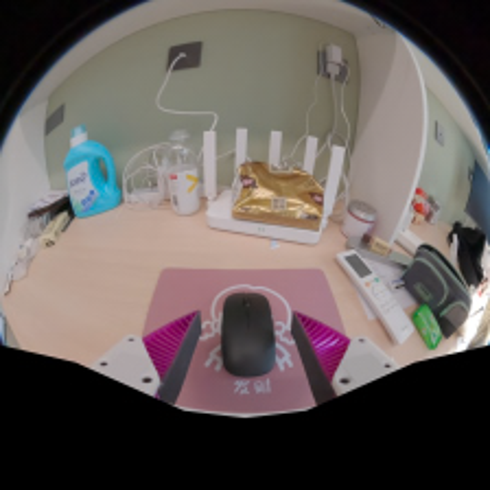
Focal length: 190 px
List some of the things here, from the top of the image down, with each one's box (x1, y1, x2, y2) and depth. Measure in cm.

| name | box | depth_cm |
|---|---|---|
| clear plastic bottle | [162, 129, 201, 214] | 34.4 |
| white wifi router | [203, 129, 346, 245] | 37.9 |
| gold foil package | [232, 162, 324, 232] | 31.4 |
| white can | [168, 168, 199, 214] | 35.6 |
| white can | [341, 201, 376, 238] | 32.9 |
| white remote control | [337, 249, 416, 343] | 20.0 |
| pink mouse pad | [142, 269, 343, 416] | 15.7 |
| black computer mouse | [221, 293, 276, 376] | 17.9 |

